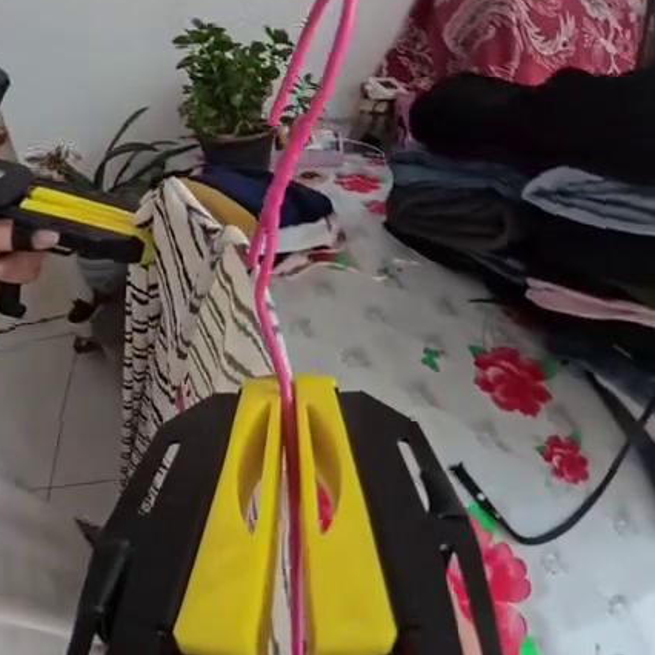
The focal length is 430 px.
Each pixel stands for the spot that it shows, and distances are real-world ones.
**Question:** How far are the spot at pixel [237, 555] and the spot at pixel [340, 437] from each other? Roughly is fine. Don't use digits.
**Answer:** four centimetres

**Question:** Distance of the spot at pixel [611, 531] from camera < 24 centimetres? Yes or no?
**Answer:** no

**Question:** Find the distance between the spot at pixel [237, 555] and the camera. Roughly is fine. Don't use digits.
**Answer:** seven centimetres

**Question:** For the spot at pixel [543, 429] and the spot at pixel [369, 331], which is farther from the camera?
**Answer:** the spot at pixel [369, 331]

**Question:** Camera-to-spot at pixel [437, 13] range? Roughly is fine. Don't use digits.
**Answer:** one hundred nine centimetres

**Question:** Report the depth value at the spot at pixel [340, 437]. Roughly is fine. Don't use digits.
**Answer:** nine centimetres

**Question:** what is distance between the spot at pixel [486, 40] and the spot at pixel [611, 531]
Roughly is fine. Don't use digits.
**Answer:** one hundred ten centimetres

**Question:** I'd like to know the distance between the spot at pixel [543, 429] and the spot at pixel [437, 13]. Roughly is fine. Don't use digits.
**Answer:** one hundred twenty centimetres

